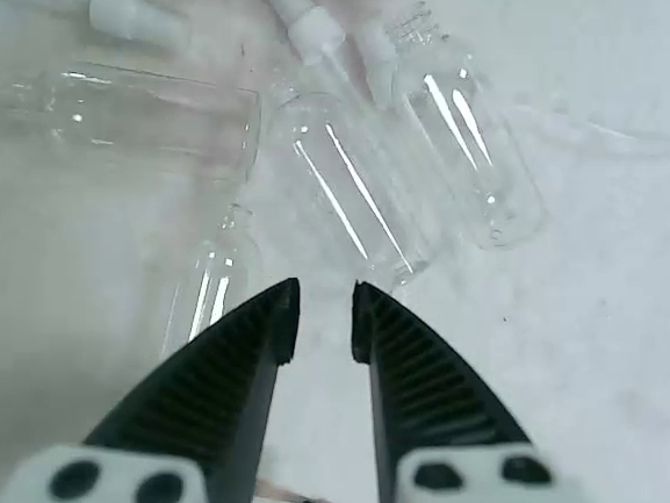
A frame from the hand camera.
1. Pixel x=641, y=412: less than 70 cm from camera?
Yep
2. Work out how far pixel x=634, y=96 is from pixel x=74, y=428.
33.5 cm
3. How much distance lies between pixel x=642, y=123 and pixel x=641, y=412, point to point?
15.6 cm
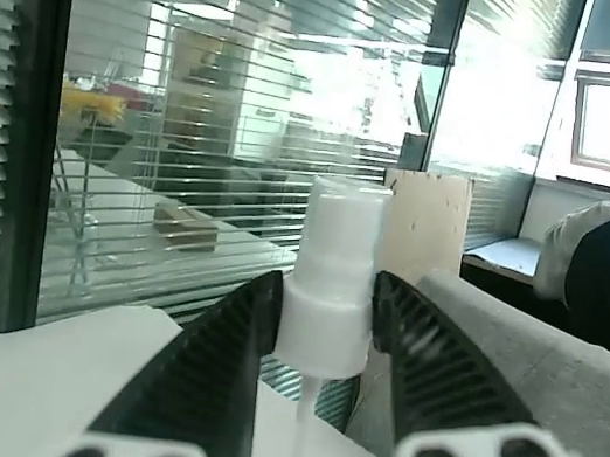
4. Pixel x=71, y=447: less than 10 cm from camera?
Yep
5. Work out how far pixel x=71, y=447 is from pixel x=431, y=350.
6.2 cm
6. How much distance lies between pixel x=174, y=66 and pixel x=522, y=240, point to point?
153.1 cm
